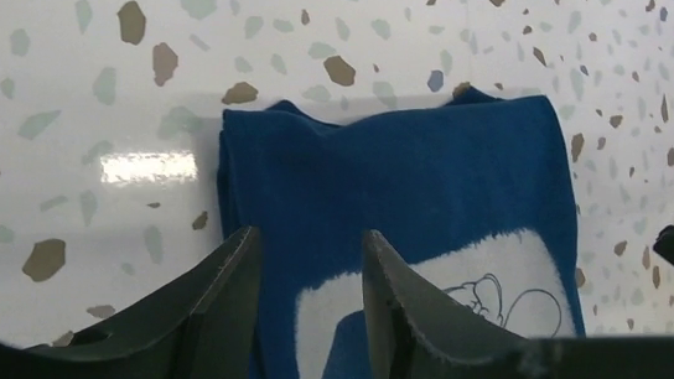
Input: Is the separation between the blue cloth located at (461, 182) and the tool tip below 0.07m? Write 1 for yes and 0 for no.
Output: 0
